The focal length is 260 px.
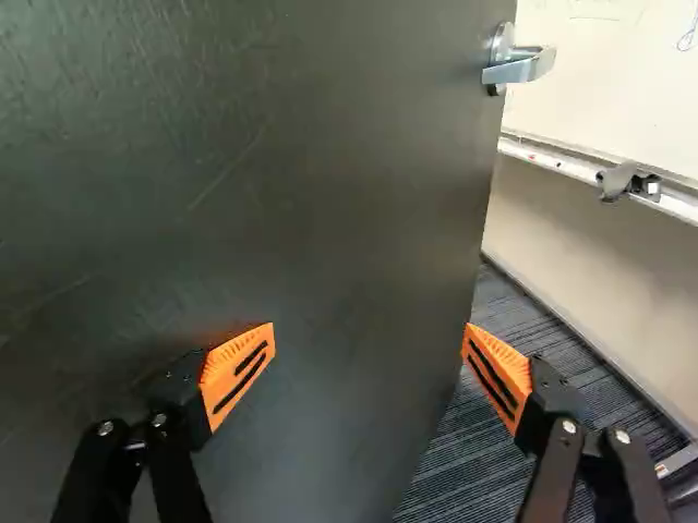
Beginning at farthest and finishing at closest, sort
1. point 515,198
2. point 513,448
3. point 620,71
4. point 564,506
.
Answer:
point 515,198
point 513,448
point 620,71
point 564,506

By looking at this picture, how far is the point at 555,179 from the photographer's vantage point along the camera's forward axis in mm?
1022

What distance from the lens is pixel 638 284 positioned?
0.814m

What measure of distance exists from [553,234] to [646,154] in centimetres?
49.3

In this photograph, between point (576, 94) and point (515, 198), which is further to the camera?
point (515, 198)

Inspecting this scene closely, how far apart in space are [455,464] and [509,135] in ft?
4.014

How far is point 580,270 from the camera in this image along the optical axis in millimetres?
1006

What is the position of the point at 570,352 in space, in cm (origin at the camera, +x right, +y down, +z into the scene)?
(87.8, 32.3, 105.3)

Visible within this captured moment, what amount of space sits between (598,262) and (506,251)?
48.4 centimetres

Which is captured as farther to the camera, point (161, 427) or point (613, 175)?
point (613, 175)

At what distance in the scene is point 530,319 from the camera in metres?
1.201

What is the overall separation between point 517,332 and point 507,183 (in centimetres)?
74.4

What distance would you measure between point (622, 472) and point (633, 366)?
48.30 inches

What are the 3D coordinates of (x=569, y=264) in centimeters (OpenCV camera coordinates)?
(86.5, -4.0, 104.5)

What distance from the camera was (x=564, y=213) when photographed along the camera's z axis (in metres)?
1.018

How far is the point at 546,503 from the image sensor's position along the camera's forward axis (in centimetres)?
7.7

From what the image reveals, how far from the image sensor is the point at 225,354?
0.141 m

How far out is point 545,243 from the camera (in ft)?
3.758

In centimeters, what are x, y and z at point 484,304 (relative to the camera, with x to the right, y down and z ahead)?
(64.2, 15.4, 130.6)

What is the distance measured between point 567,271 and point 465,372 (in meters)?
0.596

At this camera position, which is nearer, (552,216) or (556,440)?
(556,440)

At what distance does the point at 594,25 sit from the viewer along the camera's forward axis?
2.095ft

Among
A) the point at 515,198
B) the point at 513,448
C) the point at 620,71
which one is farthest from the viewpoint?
the point at 515,198
